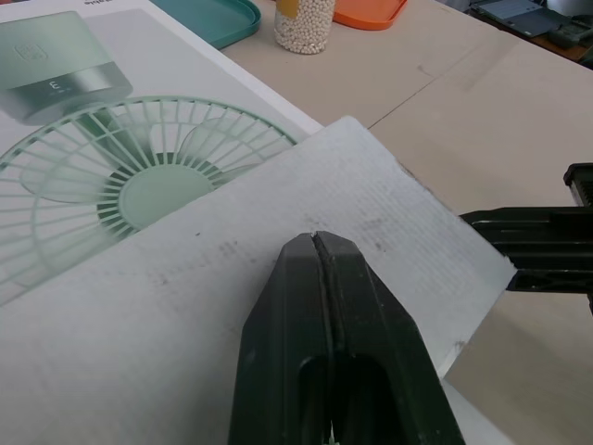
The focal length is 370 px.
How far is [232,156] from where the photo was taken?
13.7cm

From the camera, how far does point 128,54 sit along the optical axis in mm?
165

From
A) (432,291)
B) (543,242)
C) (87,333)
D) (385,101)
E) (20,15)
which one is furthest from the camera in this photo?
(385,101)

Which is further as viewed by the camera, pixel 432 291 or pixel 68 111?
pixel 68 111

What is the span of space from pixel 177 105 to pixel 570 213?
0.157 metres

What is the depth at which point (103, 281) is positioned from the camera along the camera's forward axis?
94mm

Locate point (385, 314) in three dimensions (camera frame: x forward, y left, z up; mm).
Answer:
(64, -15, -16)

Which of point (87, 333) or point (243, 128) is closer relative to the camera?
point (87, 333)

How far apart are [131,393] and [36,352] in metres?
0.024

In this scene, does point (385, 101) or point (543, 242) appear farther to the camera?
point (385, 101)

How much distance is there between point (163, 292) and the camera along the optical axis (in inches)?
3.71

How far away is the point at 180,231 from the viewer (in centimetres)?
10.4

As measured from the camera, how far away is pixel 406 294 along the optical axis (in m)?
0.104

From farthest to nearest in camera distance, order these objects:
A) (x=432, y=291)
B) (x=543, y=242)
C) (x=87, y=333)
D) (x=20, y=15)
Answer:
(x=20, y=15)
(x=543, y=242)
(x=432, y=291)
(x=87, y=333)

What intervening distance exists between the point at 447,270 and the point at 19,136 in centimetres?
14.9

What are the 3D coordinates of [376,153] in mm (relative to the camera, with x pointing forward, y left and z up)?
(141, -30, 27)

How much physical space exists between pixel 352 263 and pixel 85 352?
0.064 meters

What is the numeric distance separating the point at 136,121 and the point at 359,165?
87mm

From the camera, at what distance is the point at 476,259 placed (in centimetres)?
11.8

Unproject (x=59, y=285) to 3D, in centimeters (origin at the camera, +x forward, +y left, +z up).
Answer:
(9.1, 6.0, -1.6)

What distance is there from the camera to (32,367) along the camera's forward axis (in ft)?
0.258

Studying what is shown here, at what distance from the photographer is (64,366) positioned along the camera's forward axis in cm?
8.0
